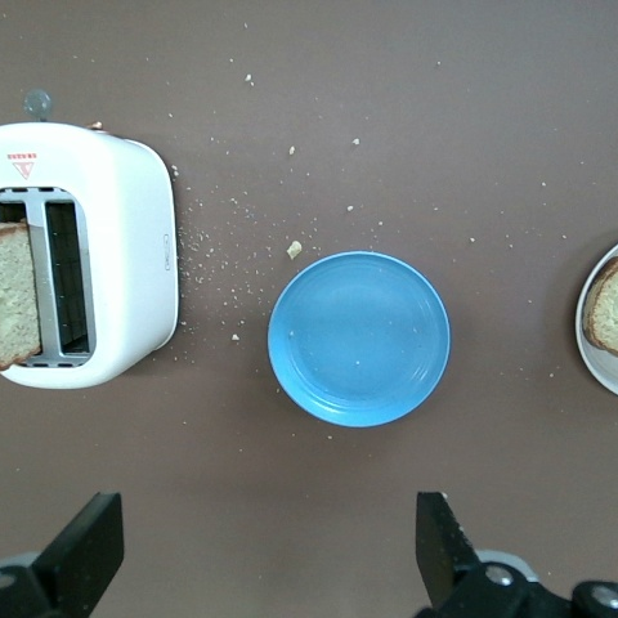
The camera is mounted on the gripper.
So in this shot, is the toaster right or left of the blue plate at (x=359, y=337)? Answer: left
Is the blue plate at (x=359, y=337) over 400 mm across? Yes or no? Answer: no
